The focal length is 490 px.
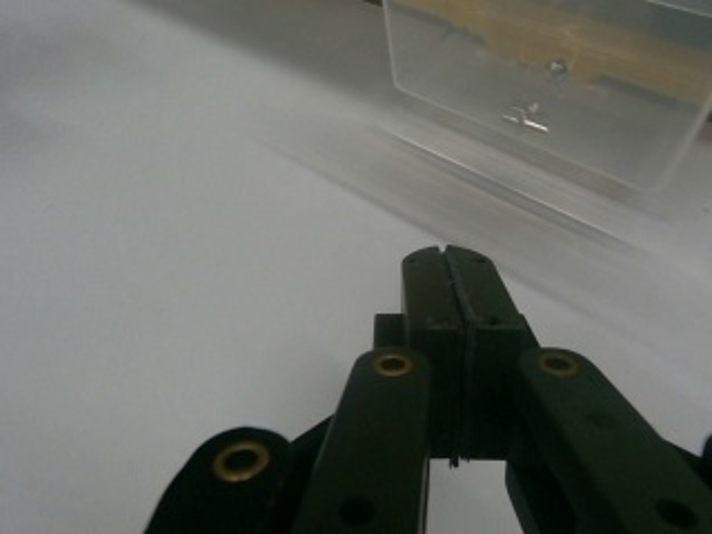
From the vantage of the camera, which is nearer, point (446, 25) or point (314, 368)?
point (314, 368)

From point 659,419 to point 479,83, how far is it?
172 millimetres

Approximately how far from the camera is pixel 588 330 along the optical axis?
6.09 inches

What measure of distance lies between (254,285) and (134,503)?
0.078 meters

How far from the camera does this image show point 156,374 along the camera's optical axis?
171mm

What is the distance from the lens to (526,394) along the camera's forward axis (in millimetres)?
68

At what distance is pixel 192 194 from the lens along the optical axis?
21.9 centimetres

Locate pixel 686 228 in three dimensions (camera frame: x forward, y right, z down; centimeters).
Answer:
(17.1, 12.5, -1.5)

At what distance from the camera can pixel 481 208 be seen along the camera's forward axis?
0.191 metres

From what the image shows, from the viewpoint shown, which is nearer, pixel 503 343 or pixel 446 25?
pixel 503 343

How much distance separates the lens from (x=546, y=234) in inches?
7.05

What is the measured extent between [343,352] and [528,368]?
9.9 cm

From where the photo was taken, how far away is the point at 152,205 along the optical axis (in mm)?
219

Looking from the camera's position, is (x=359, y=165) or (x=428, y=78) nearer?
(x=359, y=165)

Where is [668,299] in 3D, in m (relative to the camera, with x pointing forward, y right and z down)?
(0.156, 0.107, 0.011)

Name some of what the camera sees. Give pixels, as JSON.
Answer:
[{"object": "clear drawer", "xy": [575, 85]}]

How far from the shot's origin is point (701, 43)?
173mm

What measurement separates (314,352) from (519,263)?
0.080 meters
